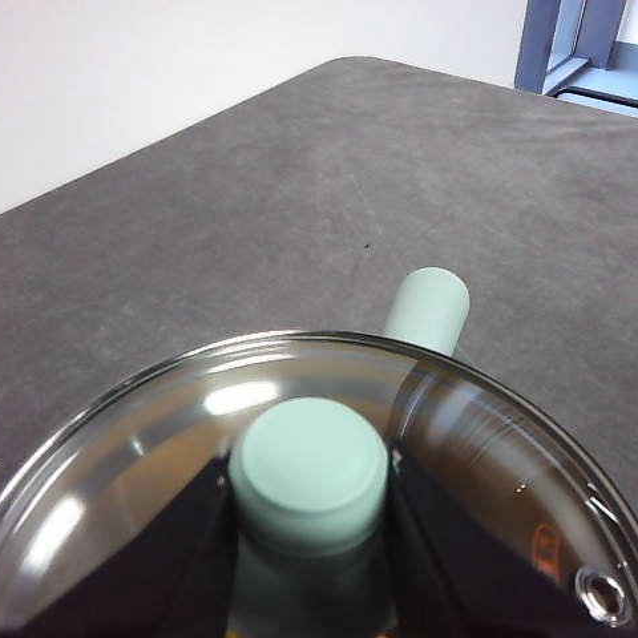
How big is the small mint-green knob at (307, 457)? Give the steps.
Actual span ≈ 2.9 cm
Endpoints: (307, 398), (307, 554)
Span in the image = 554 - 398 = 156 px
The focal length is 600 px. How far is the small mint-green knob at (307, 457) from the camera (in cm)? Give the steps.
Distance from the camera = focal length · actual span / span in the image = 600 · 2.9 / 156 = 11.2 cm
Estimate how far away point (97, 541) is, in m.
0.16
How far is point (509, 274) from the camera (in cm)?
46.5
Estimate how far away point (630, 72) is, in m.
2.87
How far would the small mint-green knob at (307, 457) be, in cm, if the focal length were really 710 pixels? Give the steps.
Distance from the camera = focal length · actual span / span in the image = 710 · 2.9 / 156 = 13.2 cm
